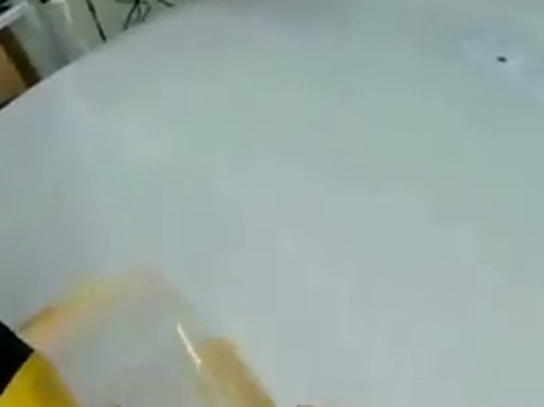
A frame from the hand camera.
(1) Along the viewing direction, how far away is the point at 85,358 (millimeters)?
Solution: around 226 millimeters
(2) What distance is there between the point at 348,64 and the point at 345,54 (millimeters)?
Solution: around 21 millimeters
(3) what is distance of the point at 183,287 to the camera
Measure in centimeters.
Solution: around 25.0 centimeters
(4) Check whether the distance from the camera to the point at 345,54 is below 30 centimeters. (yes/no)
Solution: no
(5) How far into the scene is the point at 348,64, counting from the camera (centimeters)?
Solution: around 38.3 centimeters
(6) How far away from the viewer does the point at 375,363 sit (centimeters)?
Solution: around 19.4 centimeters
